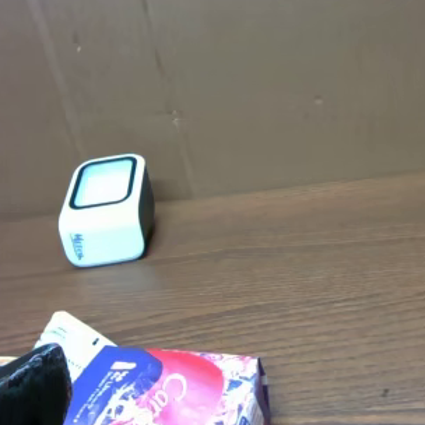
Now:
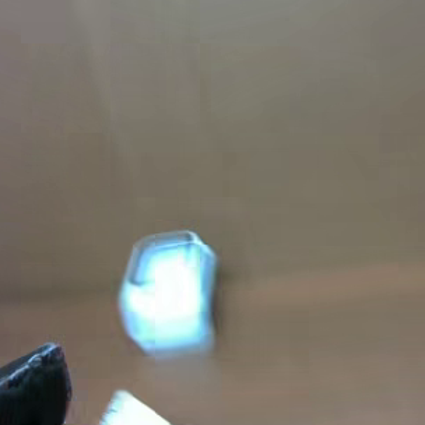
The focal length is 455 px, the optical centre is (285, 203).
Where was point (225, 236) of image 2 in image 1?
[167, 154]
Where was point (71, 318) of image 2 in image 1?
[5, 242]
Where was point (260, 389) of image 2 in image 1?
[204, 303]
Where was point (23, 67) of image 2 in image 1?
out of view
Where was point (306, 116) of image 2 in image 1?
[251, 23]
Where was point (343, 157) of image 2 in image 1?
[290, 69]
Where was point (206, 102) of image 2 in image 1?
[140, 4]
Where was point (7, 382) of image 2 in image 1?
on the gripper
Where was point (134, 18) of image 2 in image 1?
out of view
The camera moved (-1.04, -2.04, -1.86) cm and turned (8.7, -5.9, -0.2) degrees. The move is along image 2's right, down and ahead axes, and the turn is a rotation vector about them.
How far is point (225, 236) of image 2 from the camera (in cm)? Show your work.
Same point in image 1: (167, 154)
Lens distortion: small
Without the rotation = (167, 154) rotated by (-8.7, 5.9, 0.2) degrees = (216, 223)
Shift in y = 223 − 236 = -13 px
Pixels from centre = 223 − 203 = 20 px
Depth = (focal length × move down − pixels from centre × move ahead) ÷ shift = (455 × (-2.04) − 20 × (-1.86)) ÷ (-13) = (-928.2 − (-37.2)) ÷ (-13) = -891 ÷ (-13) = 68.5 cm
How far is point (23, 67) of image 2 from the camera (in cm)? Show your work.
Same point in image 1: out of view, so can't triangulate
Depth by eye ≈ 63.8 cm
